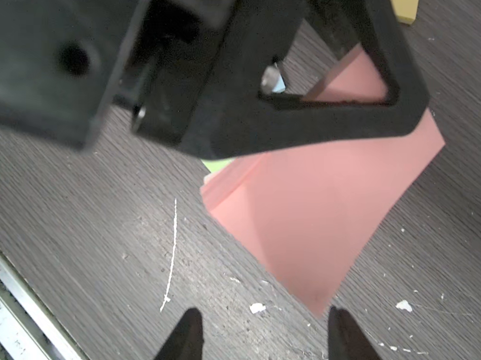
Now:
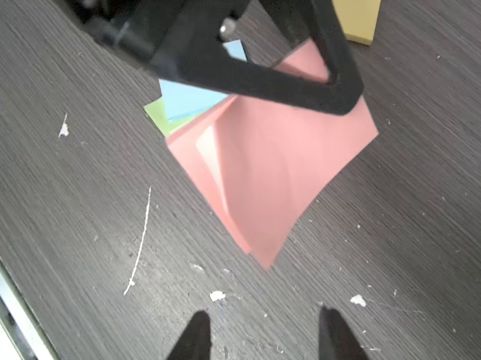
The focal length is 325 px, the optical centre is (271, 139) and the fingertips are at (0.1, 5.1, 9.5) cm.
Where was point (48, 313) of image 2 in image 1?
[85, 332]
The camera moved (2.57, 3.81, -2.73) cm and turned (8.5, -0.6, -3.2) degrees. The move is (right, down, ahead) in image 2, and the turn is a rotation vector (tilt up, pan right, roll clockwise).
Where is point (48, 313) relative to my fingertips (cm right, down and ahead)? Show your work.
In image 1: (85, 332)
Lens distortion: small
Corrected for the turn = (85, 332) rotated by (-8.5, 0.6, 3.2) degrees = (57, 390)
Disparity in y = 390 - 313 = 77 px
Pixels from centre = 390 - 139 = 251 px
Depth = (focal length * move down - pixels from centre * move ahead) / disparity = (325 * 3.81 - 251 * (-2.73)) / 77 = (1238.25 - (-685.23)) / 77 = 1923.48 / 77 = 25.0 cm
Right of the camera: about -17.1 cm
Down from the camera: about 12.4 cm
Offset = (right, down, depth) - fingertips = (-17.1, 12.4, 25.0) - (0.1, 5.1, 9.5) = (-17.2, 7.3, 15.5) cm
Between the fingers? no
